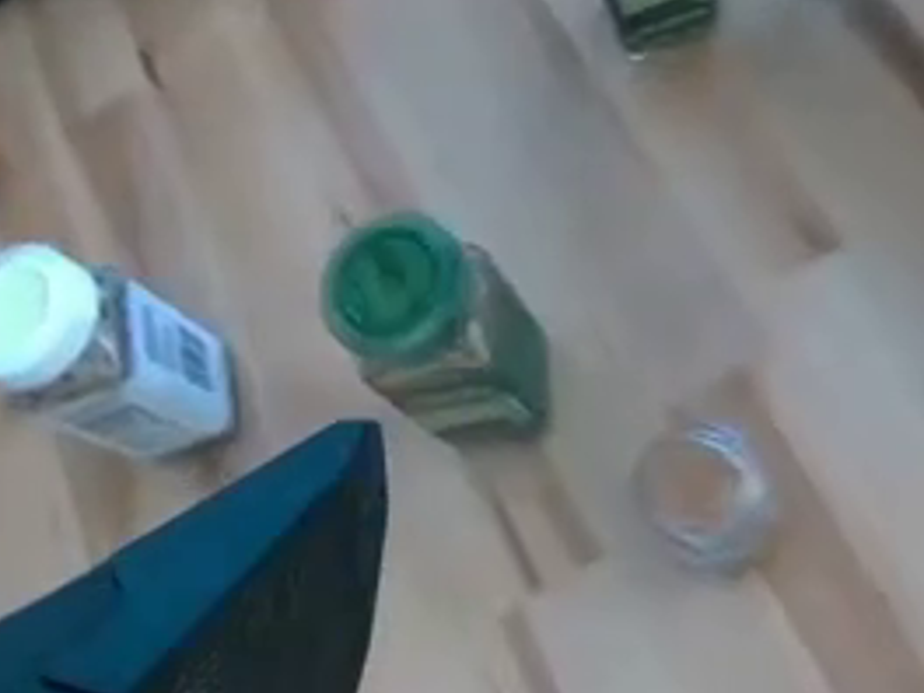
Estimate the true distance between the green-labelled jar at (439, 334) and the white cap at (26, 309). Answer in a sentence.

The distance from the green-labelled jar at (439, 334) to the white cap at (26, 309) is 14.0 centimeters.

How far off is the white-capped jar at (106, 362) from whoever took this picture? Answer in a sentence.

The white-capped jar at (106, 362) lies at roughly 36.9 centimeters from the camera.

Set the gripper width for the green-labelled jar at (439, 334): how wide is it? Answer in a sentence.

In reality, the green-labelled jar at (439, 334) is 5.3 centimeters wide.

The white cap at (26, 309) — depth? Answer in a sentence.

The range from the camera to the white cap at (26, 309) is 35.7 centimeters.

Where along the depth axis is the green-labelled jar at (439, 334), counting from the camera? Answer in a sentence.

Looking through the camera, the green-labelled jar at (439, 334) is about 32.0 centimeters away.

